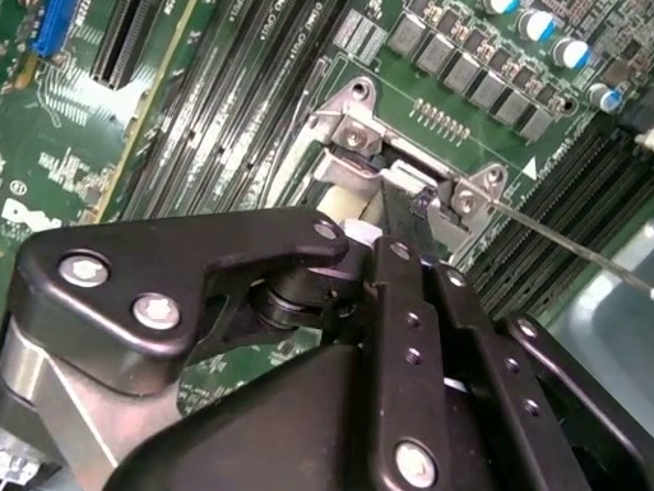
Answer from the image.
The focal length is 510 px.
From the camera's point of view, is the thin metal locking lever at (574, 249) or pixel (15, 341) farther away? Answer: The thin metal locking lever at (574, 249)
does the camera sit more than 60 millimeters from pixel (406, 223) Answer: Yes
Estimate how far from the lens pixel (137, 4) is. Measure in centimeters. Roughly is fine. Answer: 14 centimeters
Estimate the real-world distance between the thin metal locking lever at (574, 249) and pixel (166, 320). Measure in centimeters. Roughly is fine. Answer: 11 centimeters
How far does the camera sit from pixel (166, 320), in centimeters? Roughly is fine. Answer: 7 centimeters
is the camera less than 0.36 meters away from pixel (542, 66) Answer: Yes
